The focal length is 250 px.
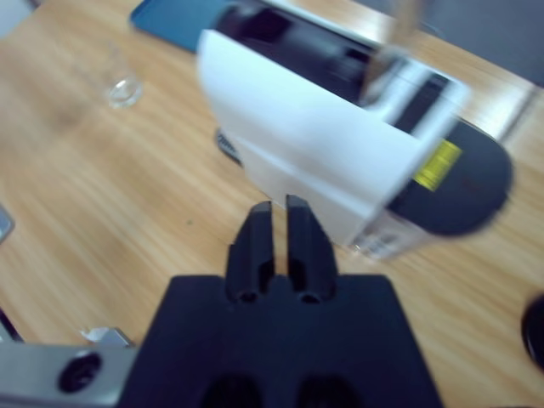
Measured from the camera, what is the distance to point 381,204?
0.636 ft

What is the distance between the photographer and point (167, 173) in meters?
0.408

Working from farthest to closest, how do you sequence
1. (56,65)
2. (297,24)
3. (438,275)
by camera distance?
(56,65) → (438,275) → (297,24)

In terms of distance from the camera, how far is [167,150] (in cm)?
42.2

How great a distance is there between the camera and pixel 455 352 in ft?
0.982

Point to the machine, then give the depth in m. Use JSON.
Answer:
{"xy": [314, 144], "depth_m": 0.191}

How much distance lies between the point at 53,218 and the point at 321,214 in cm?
42.9

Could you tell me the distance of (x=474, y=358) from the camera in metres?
0.295

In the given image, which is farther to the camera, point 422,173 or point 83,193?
point 83,193

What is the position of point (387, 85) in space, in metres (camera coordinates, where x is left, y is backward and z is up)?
(-0.068, -0.159, 0.082)

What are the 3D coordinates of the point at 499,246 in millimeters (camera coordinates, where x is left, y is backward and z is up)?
(-294, -332, -40)

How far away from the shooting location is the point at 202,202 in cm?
38.8

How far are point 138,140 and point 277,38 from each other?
13.61 inches

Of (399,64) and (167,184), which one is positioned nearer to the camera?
(399,64)

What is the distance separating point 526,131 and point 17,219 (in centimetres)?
82.8

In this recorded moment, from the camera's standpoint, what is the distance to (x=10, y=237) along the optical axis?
0.399 m

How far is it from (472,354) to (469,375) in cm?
2.4

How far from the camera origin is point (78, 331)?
0.344m
